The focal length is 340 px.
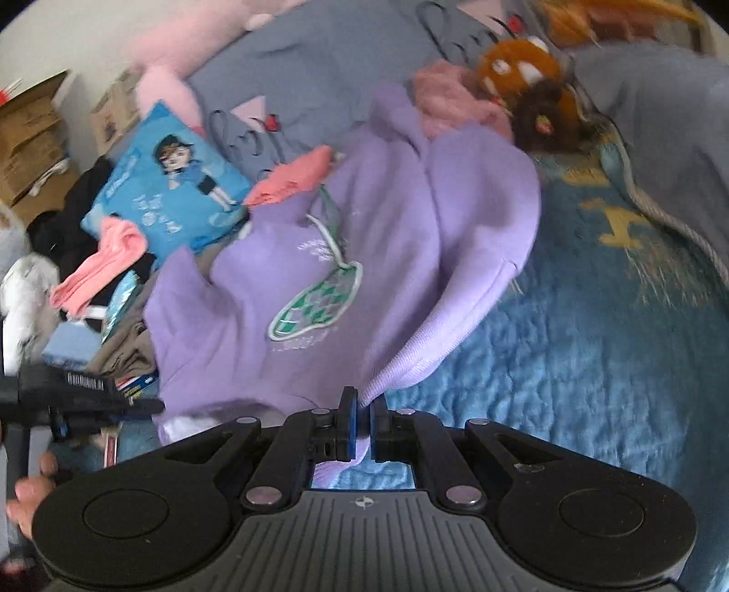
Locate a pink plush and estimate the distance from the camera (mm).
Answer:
[164,87], 632 mm

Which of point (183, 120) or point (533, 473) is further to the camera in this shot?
point (183, 120)

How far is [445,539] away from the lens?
46mm

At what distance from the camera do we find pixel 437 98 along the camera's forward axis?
0.504m

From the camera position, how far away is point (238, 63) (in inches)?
24.99

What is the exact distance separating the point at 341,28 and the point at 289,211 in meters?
0.463

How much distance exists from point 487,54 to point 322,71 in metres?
0.365

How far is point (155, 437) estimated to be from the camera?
0.350 m

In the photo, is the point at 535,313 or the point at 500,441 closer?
the point at 500,441

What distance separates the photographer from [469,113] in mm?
465

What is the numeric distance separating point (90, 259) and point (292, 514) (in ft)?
2.882

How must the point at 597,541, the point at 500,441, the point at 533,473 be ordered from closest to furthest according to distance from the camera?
the point at 597,541, the point at 533,473, the point at 500,441

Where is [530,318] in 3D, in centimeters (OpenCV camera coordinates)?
(13.6, -0.1, 25.6)

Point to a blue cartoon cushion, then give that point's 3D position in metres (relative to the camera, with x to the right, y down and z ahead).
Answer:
(169, 191), at (-0.473, -0.311, 0.687)

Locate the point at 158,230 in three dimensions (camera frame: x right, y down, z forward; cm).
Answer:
(-49.6, -21.7, 69.5)

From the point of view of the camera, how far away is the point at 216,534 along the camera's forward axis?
0.043 m

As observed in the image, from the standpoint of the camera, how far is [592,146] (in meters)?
0.424

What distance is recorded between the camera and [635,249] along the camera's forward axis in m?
0.251

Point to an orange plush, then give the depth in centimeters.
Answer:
(524, 68), 40.2 centimeters

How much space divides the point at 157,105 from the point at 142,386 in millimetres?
711

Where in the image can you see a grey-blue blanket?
(661,123)
